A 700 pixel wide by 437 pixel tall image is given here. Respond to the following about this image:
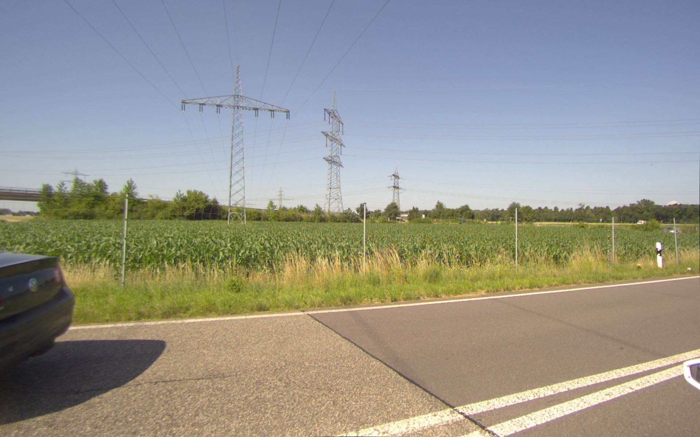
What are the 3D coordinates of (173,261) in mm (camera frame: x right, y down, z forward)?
(-5492, 1185, 10996)

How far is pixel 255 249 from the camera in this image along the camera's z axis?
1312cm

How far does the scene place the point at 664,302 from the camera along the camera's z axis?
697cm

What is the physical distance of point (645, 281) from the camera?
9.59 meters

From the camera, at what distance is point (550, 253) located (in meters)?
16.2

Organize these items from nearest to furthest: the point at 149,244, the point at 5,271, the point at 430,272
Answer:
1. the point at 5,271
2. the point at 430,272
3. the point at 149,244

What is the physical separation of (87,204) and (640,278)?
312 ft

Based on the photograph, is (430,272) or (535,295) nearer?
(535,295)

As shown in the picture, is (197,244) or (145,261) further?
(197,244)

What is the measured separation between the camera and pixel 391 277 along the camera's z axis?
350 inches

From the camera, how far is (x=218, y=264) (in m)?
11.4

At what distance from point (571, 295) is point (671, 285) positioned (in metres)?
3.69

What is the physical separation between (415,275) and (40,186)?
96.4 m

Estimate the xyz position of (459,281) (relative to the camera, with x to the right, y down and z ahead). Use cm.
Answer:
(244, 133, 819)

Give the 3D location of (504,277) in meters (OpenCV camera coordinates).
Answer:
(3.74, 1.34, 8.84)

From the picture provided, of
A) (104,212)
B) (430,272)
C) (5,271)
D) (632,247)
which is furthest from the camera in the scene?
(104,212)

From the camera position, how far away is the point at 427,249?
13076mm

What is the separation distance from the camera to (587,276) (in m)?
10.1

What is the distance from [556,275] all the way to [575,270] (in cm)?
155

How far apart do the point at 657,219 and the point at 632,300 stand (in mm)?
84645

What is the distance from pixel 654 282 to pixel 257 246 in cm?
1162

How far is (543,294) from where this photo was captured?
7612mm

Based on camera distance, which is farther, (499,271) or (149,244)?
(149,244)
